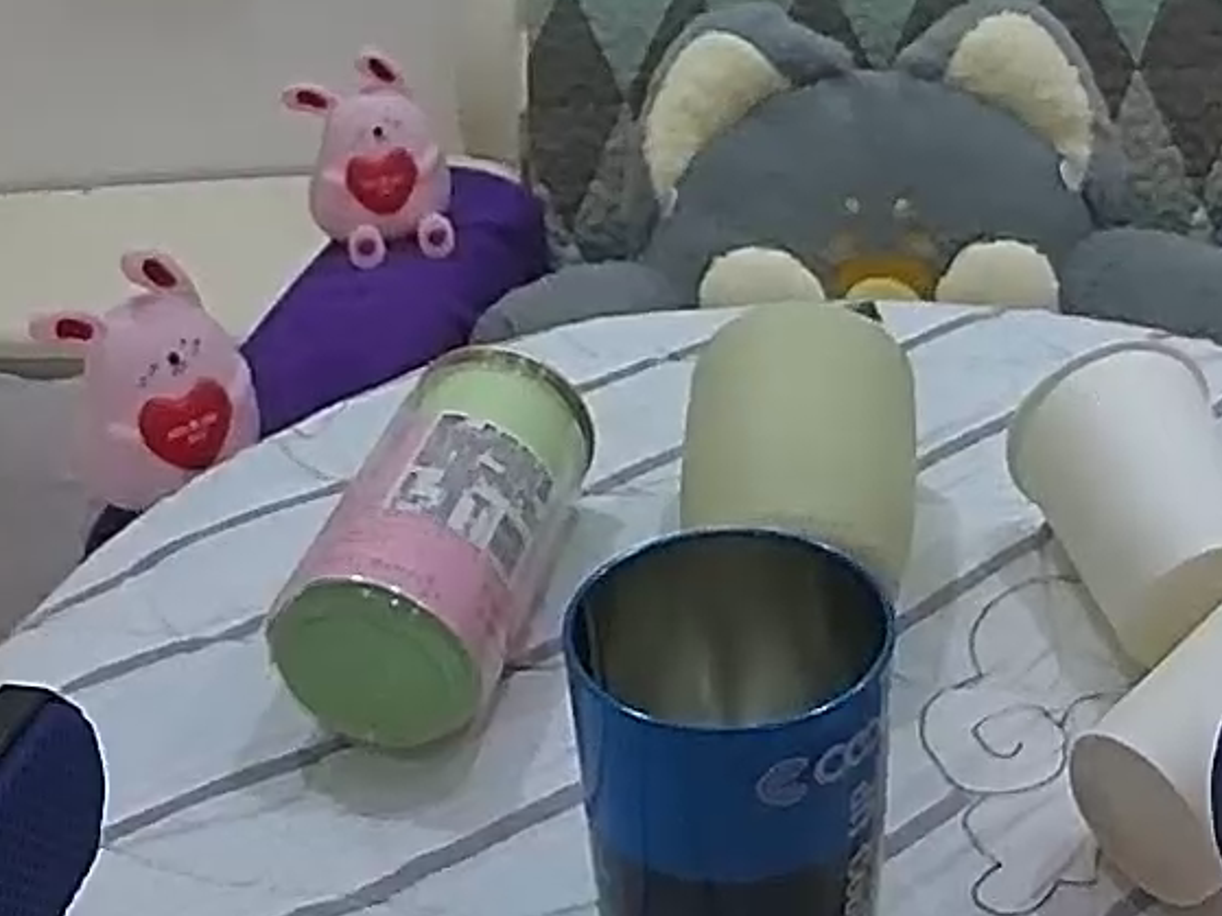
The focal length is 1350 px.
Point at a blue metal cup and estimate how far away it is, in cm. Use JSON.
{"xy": [733, 661], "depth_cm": 27.9}
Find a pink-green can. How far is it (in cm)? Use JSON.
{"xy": [392, 630], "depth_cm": 34.7}
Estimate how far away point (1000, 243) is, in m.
0.975
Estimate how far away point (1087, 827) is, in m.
0.318
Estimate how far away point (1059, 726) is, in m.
0.352
